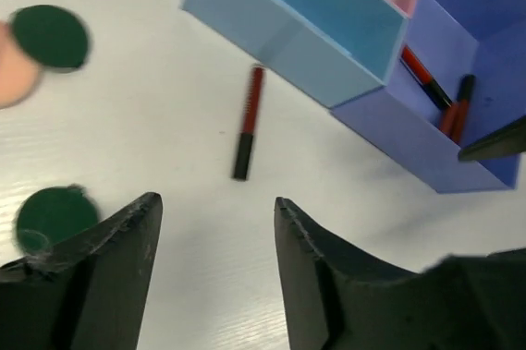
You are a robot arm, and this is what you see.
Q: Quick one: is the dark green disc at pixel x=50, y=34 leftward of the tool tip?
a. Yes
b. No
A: a
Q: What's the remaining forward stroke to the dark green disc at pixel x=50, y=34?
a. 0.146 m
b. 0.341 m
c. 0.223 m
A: a
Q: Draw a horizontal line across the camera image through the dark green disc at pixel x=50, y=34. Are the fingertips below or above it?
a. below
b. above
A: a
